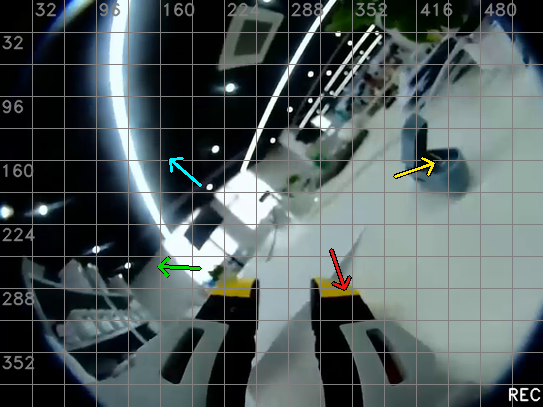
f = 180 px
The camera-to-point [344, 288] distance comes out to 0.09 meters.
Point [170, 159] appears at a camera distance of 2.81 meters.
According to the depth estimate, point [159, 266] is 3.33 meters from the camera.
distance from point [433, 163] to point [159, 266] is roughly 4.76 meters
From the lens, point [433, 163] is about 0.10 meters away.
